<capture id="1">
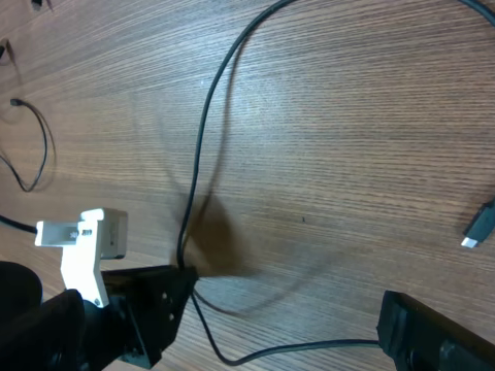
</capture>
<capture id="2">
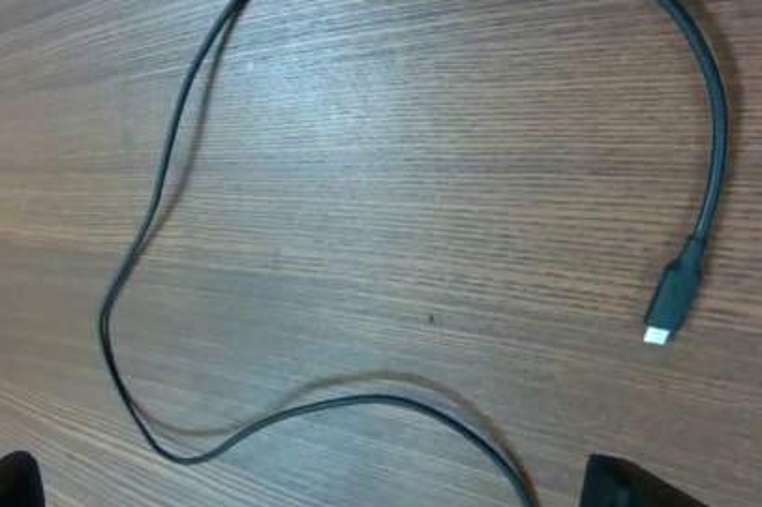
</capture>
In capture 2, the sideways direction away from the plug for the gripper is left.
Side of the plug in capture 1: right.
